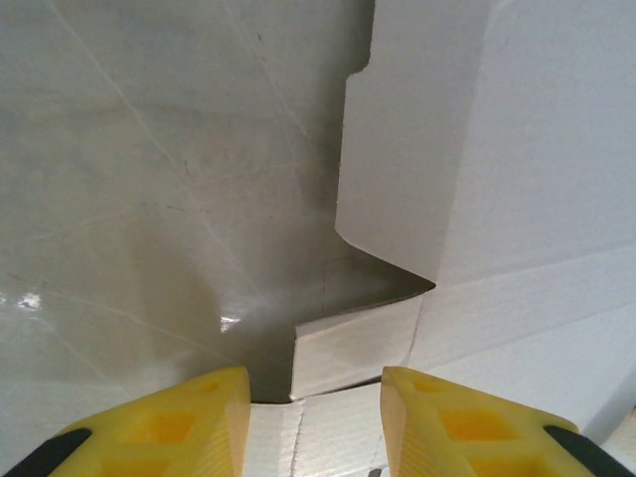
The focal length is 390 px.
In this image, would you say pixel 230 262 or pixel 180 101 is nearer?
pixel 180 101

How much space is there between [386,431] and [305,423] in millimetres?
24

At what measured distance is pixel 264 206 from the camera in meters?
0.09

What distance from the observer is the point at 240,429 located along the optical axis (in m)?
0.08

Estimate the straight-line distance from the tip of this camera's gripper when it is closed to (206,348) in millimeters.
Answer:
29

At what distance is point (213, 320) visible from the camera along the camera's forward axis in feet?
0.31

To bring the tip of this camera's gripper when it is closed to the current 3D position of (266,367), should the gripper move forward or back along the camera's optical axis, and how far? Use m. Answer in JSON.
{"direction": "forward", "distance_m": 0.019}

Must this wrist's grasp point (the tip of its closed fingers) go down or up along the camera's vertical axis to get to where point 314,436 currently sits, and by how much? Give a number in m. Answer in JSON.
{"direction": "down", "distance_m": 0.021}

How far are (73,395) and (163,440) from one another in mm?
29

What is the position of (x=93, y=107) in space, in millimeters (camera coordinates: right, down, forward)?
(-36, -22, 64)

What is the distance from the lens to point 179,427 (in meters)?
0.07

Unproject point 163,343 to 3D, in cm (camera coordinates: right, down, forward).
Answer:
(-3.5, 2.4, 9.1)

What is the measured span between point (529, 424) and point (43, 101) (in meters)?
0.09

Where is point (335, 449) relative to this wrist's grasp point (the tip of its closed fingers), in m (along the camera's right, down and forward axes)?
(0.006, 0.029, 0.027)

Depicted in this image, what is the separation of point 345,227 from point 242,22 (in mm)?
47

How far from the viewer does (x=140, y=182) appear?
2.86 inches

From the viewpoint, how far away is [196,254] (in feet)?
0.28

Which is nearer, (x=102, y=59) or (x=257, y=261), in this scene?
(x=102, y=59)

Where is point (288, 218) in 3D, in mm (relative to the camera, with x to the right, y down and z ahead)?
(-6, -5, 91)

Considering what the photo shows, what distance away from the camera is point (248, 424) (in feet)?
0.31

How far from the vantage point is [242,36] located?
0.227ft

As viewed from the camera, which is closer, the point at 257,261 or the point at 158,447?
the point at 158,447

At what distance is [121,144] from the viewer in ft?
0.22

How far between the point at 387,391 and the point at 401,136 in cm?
5.6
